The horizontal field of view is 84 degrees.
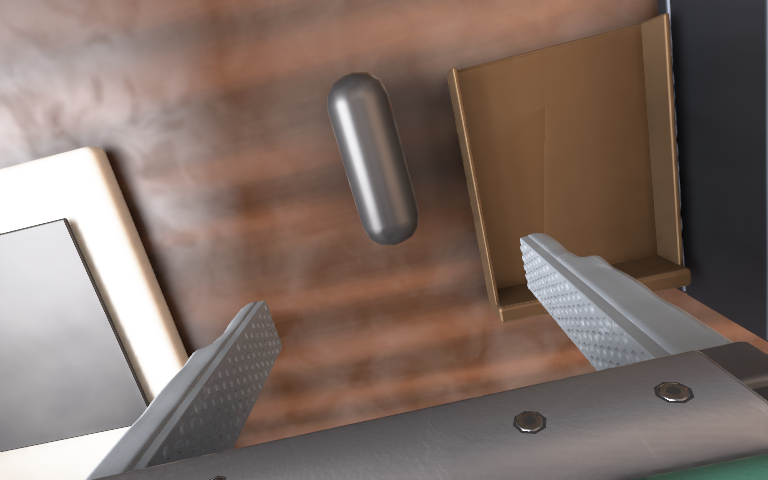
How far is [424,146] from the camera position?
0.930 ft

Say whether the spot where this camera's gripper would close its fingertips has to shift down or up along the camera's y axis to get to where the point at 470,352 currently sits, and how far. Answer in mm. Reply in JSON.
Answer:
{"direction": "down", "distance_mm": 62}

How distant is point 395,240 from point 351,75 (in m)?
0.092

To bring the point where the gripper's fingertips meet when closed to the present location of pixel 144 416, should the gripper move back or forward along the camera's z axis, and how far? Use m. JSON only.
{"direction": "back", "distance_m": 0.068}

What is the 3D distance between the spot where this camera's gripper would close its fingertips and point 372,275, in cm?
12.5

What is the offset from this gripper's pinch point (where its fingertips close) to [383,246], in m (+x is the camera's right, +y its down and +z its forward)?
(-0.006, -0.019, 0.118)

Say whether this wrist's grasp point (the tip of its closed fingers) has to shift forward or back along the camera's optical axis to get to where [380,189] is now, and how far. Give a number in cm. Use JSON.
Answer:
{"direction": "forward", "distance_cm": 4.7}

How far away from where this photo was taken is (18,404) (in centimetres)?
31.5

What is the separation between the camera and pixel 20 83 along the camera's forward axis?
277mm

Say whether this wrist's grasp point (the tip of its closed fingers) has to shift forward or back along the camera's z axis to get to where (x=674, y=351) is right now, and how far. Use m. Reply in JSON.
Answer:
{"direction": "back", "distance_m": 0.099}

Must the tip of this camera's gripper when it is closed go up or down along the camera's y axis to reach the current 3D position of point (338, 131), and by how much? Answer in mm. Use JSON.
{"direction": "up", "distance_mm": 82}

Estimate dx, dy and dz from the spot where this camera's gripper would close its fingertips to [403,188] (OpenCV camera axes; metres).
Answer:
(0.006, -0.052, 0.052)

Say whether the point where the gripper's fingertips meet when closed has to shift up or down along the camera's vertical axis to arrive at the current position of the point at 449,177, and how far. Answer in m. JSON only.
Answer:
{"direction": "up", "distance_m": 0.066}

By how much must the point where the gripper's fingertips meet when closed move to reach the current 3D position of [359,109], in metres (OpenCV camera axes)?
(-0.018, -0.091, 0.036)

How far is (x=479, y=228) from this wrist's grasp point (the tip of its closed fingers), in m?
0.110

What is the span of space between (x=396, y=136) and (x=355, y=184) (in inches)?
1.36

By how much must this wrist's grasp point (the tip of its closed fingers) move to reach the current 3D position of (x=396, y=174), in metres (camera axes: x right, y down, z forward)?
(0.002, -0.059, 0.048)

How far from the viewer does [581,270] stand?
0.427ft

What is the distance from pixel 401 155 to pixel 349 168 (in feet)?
0.097

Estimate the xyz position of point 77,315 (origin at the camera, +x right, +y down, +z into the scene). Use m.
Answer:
(-0.212, 0.052, 0.295)
